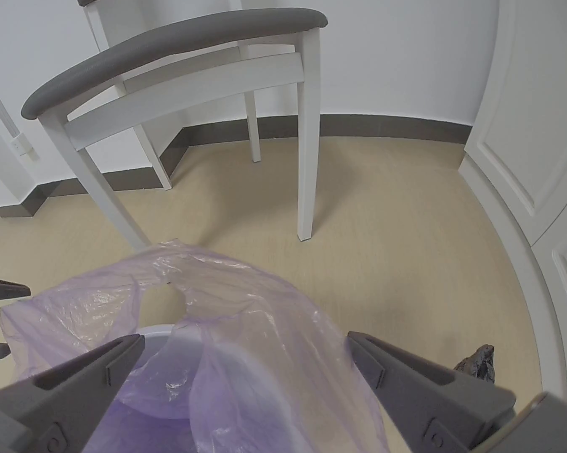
Q: What's the distance from my viewpoint to the point at (422, 235)?
A: about 0.525 metres
Q: In this picture, how far from the camera is the point at (403, 248)?
A: about 0.505 metres
Q: Camera-to-point at (108, 149) range?
A: about 0.556 metres
Q: How far does the camera sit from the point at (209, 222)?
A: about 0.572 metres
